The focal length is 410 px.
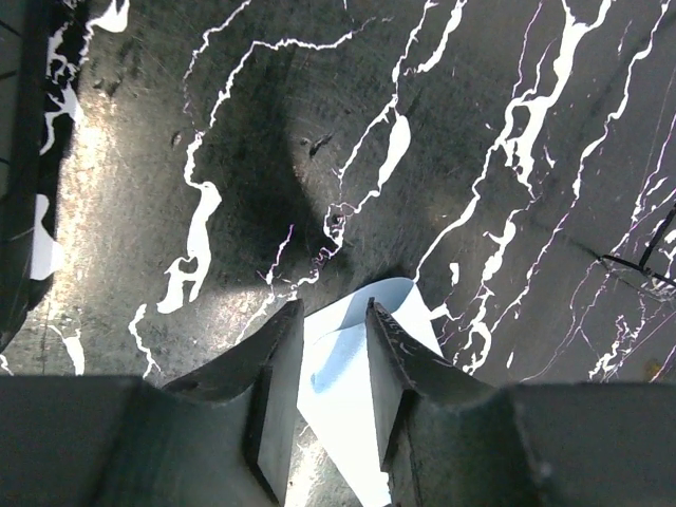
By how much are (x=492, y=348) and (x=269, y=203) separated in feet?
0.448

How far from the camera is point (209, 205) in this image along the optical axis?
14.3 cm

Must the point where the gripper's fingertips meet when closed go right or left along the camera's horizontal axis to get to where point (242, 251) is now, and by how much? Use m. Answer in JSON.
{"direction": "left", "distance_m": 0.034}

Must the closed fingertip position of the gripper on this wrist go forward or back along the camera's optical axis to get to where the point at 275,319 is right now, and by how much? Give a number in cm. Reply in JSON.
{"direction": "back", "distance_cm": 2.5}

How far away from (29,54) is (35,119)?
0.018 m

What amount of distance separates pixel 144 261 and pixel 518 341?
0.181 meters

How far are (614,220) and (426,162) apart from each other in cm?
11.0

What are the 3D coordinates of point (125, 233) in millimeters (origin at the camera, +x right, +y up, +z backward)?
(-73, 8, -139)

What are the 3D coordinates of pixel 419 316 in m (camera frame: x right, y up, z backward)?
(0.036, -0.026, -0.185)

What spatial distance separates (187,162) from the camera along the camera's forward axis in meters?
0.136

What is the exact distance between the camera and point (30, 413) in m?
0.032

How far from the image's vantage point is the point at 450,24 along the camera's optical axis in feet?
0.468

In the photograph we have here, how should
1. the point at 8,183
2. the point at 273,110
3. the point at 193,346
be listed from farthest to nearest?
the point at 193,346 > the point at 273,110 > the point at 8,183

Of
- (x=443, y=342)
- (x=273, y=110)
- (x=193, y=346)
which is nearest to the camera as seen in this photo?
(x=273, y=110)

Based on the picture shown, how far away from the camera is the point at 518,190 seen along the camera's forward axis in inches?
6.97

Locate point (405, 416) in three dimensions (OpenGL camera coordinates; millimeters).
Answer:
(12, -29, -75)

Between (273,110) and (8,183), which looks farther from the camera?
(273,110)

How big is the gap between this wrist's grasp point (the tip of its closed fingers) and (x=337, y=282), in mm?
22

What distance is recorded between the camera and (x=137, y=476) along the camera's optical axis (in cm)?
3.7

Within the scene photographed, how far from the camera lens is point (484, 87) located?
15.5 centimetres

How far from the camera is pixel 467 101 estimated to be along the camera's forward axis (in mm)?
155

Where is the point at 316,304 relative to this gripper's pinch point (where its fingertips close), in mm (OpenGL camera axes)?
(-8, 0, -21)

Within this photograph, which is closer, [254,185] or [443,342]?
[254,185]

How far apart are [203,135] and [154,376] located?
3.77 inches

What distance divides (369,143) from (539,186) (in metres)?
0.082

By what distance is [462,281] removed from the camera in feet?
0.614

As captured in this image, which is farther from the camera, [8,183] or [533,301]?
[533,301]
